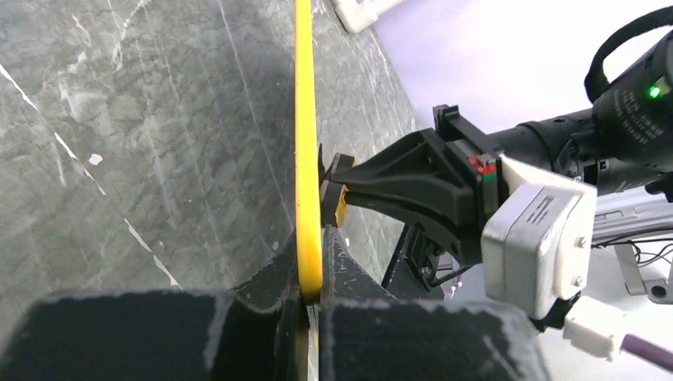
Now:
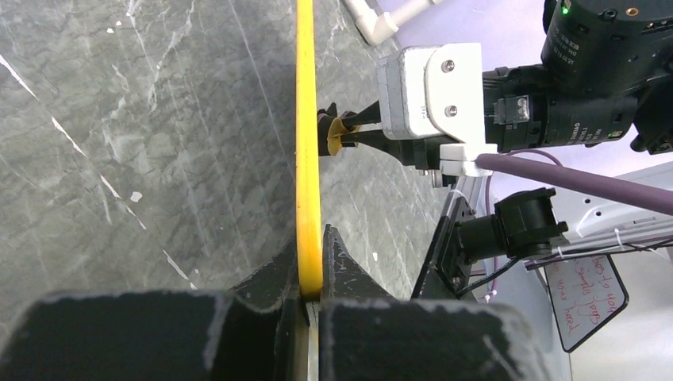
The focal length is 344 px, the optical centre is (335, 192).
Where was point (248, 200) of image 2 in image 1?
[219, 174]
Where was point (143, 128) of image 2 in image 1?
[106, 88]
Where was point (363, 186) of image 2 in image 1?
hidden
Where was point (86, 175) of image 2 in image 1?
[38, 130]
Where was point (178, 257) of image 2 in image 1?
[141, 227]
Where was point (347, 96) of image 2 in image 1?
[324, 80]
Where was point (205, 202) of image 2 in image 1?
[173, 172]
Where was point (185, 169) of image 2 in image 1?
[152, 136]
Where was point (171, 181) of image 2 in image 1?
[135, 146]
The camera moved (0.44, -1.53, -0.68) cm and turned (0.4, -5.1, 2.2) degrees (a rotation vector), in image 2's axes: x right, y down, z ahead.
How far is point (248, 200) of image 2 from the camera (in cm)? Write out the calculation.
Match in image 1: (219, 174)
Lens distortion: small
With the camera's turn undone = (219, 174) rotated by (-0.4, 5.1, -2.2) degrees = (252, 181)
Parallax in y = 181 - 200 = -19 px
Pixels from centre = 181 - 192 = -11 px
Depth = (focal length * move down - pixels from centre * move ahead) / parallax = (344 * (-1.53) - (-11) * (-0.68)) / (-19) = (-526.32 - 7.48) / (-19) = -533.8 / (-19) = 28.1 cm
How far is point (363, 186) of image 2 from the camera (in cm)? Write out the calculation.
Match in image 1: hidden, so can't triangulate
Estimated depth ≈ 40.4 cm
